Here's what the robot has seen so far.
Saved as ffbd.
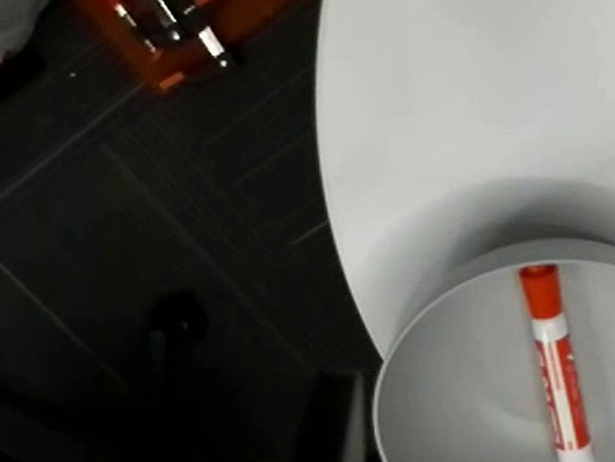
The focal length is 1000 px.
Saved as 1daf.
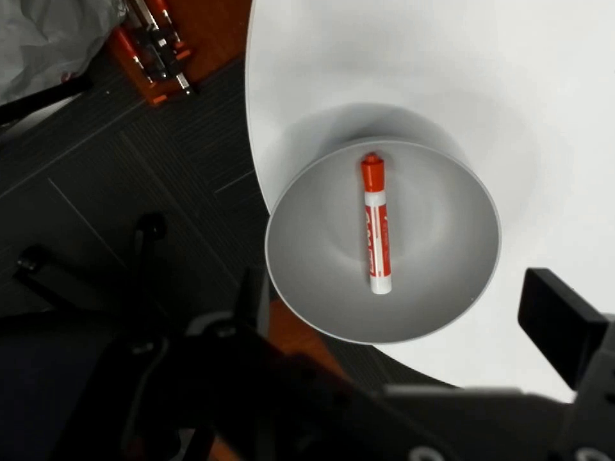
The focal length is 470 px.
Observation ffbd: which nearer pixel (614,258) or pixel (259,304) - Pixel (614,258)
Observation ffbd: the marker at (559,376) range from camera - 48.5 cm
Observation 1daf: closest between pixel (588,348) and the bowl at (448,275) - Pixel (588,348)
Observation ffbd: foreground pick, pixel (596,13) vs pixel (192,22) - Pixel (596,13)
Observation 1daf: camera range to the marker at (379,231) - 38.9 cm
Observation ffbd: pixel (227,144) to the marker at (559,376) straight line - 84.1 cm
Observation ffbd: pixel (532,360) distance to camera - 50.5 cm
